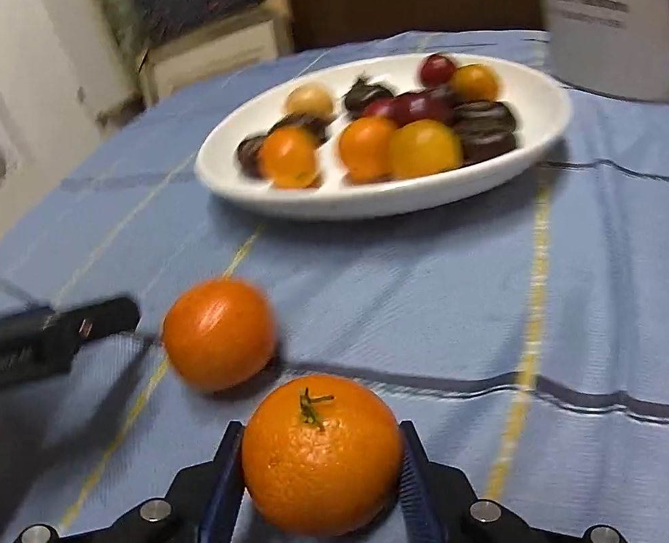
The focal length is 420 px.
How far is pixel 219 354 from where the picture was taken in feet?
0.472

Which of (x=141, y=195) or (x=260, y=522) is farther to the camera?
(x=141, y=195)

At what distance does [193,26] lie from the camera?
130.7cm

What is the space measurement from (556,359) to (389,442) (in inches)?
3.07

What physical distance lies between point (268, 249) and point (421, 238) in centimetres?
8.5

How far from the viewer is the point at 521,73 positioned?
0.277 m

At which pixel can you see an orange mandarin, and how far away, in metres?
(322, 455), 0.093 metres

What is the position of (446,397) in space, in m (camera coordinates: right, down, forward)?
(0.040, 0.044, 0.139)

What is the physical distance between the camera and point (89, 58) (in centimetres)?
119.4

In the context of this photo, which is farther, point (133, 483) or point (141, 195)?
point (141, 195)

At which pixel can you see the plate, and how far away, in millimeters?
[251, 193], 205 millimeters

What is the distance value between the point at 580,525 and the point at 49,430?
24.5 centimetres

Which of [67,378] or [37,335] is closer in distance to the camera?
[37,335]

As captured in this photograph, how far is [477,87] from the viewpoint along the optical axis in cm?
27.0

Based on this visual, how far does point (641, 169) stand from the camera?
209 mm

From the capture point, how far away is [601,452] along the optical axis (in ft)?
0.346

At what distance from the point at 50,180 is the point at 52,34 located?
1.811 ft

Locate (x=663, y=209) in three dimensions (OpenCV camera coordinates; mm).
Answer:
(185, -43, 179)

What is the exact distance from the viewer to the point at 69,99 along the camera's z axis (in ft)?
3.845
